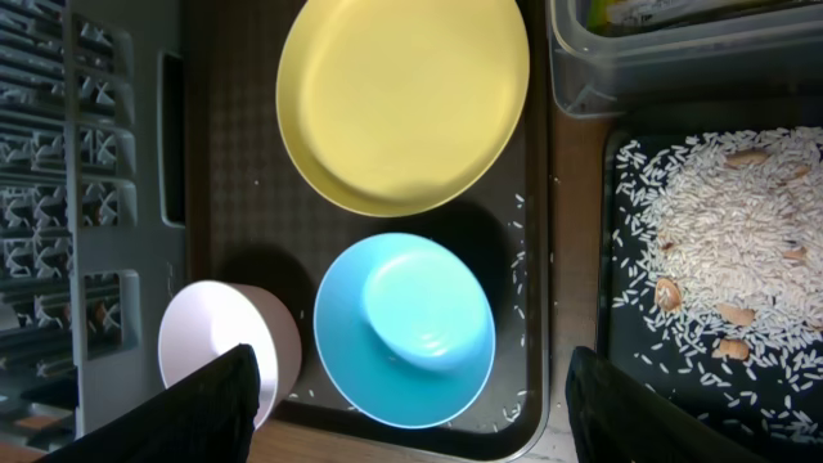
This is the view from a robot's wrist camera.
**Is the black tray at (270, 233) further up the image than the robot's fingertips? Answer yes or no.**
Yes

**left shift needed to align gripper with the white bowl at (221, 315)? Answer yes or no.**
Yes

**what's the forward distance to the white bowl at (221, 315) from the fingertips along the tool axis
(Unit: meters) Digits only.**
0.214

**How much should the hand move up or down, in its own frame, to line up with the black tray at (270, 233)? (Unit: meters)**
down 0.075

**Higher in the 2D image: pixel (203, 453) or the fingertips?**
The fingertips

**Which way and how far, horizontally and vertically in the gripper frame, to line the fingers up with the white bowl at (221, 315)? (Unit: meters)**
left 0.157 / down 0.139

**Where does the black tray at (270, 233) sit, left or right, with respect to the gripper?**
left

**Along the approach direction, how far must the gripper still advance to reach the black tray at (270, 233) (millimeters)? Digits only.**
240

